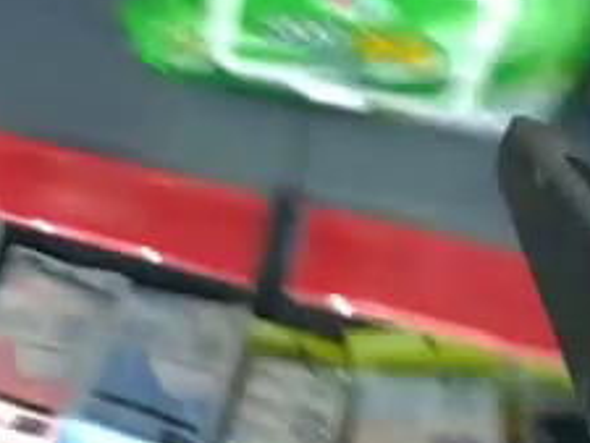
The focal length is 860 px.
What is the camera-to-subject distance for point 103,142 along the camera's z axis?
367mm

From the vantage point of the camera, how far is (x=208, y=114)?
0.40 metres

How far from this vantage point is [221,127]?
389 millimetres

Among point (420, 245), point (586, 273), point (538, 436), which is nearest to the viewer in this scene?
point (586, 273)

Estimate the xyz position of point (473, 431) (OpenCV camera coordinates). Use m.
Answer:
(0.126, 0.156, 0.704)

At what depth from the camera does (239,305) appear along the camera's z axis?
81.5cm

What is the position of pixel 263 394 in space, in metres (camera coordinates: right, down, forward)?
(-0.030, 0.142, 0.735)

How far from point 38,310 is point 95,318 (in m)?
0.05

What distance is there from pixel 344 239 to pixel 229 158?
0.06 m

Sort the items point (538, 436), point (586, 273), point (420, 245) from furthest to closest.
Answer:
point (538, 436) → point (420, 245) → point (586, 273)

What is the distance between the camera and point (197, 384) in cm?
72.1

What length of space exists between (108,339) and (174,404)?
0.263 feet

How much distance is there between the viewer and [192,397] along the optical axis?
71.1 cm

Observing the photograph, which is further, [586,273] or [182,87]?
[182,87]

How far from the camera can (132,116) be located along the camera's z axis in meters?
0.38

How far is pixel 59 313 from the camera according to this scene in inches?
29.05

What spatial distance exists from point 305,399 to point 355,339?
77mm

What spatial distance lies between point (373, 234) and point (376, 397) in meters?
0.41

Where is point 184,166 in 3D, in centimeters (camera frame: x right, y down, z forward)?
(-4.7, -2.3, 36.7)

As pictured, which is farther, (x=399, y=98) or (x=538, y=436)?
(x=538, y=436)

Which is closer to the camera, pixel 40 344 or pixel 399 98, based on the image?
pixel 399 98

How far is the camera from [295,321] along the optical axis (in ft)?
2.63

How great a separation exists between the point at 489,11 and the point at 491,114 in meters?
0.05
